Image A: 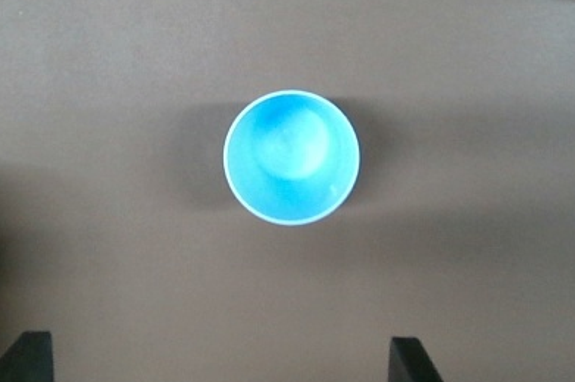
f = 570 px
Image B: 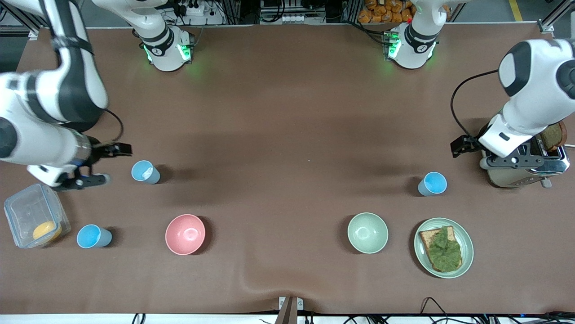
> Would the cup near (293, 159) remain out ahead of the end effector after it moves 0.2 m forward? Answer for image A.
Yes
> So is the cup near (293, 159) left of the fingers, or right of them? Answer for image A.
Right
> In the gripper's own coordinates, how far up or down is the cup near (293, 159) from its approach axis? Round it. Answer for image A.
Up: 0.04 m
